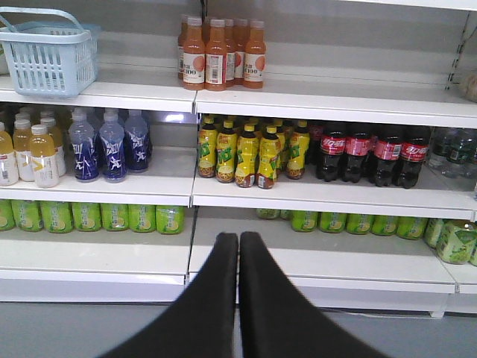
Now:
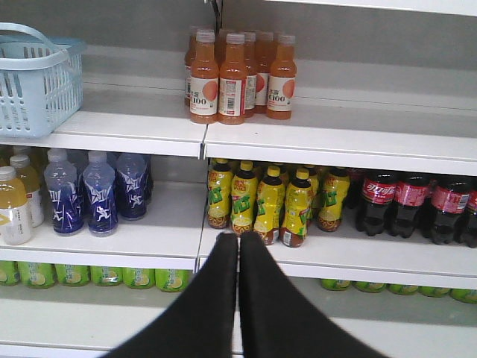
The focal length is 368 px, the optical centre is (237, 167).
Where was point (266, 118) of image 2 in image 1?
[243, 88]
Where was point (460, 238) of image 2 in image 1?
[398, 181]
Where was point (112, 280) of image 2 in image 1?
[120, 226]
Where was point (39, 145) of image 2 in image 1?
[69, 103]
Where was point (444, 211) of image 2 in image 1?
[383, 159]
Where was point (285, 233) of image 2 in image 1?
[260, 177]
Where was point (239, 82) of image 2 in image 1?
[221, 56]
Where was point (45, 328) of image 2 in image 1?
[68, 260]
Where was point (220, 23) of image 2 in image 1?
[205, 12]
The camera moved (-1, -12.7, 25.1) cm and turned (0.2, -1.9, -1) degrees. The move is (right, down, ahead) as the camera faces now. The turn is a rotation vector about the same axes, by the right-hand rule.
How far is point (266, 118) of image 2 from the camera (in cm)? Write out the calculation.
Match in image 1: (243, 88)
Lens distortion: small
Without the rotation = (243, 88) rotated by (-0.2, 1.9, 1) degrees = (257, 89)
Disparity in y = 89 - 118 = -29 px
Pixels from centre = 89 - 167 = -78 px
Depth = (focal length × move down - pixels from centre × move ahead) / disparity = (368 × (-12.7) - (-78) × 25.1) / (-29) = (-4673.6 - (-1957.8)) / (-29) = -2715.8 / (-29) = 93.6 cm
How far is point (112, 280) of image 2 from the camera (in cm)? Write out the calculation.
Match in image 1: (120, 226)
Lens distortion: small
Without the rotation = (120, 226) rotated by (-0.2, 1.9, 1) degrees = (132, 225)
Disparity in y = 225 - 280 = -55 px
Pixels from centre = 225 - 167 = 58 px
Depth = (focal length × move down - pixels from centre × move ahead) / disparity = (368 × (-12.7) - 58 × 25.1) / (-55) = (-4673.6 - 1455.8) / (-55) = -6129.4 / (-55) = 111.4 cm
